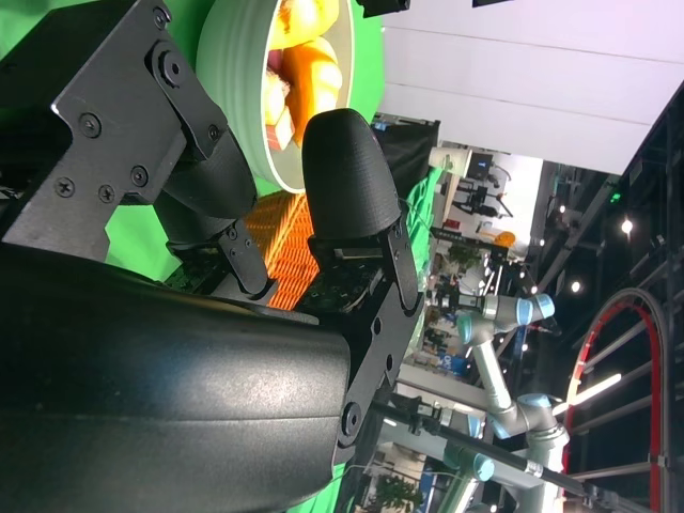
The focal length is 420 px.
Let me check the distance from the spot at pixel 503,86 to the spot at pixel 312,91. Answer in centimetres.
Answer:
Approximately 207.0 centimetres.
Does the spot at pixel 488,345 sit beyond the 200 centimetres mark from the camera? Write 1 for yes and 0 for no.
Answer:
0
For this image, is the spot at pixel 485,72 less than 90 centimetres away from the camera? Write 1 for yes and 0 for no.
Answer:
0
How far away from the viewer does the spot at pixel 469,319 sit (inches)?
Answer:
51.9 inches from the camera.
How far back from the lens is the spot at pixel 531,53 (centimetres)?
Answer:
About 192.9 centimetres from the camera.
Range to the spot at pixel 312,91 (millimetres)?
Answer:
It's about 389 millimetres away.
